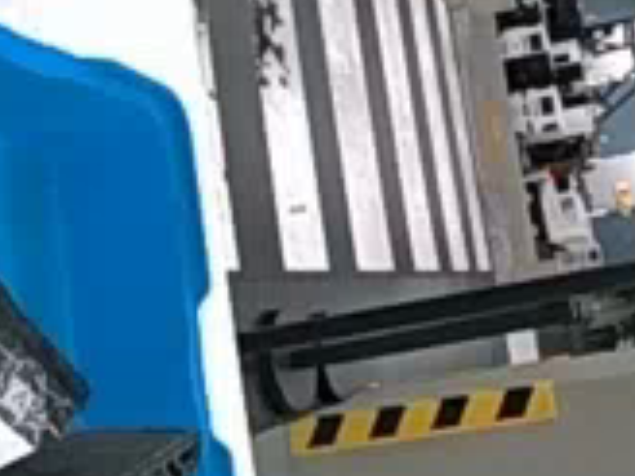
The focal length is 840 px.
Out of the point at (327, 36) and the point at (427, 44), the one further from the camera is the point at (427, 44).
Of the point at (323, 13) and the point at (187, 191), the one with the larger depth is the point at (323, 13).
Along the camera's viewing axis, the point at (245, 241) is 2.55 metres out.
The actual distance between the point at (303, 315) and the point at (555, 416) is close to 0.93 metres.
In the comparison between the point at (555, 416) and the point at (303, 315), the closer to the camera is the point at (555, 416).
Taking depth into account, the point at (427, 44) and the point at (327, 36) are 2.23 metres apart.
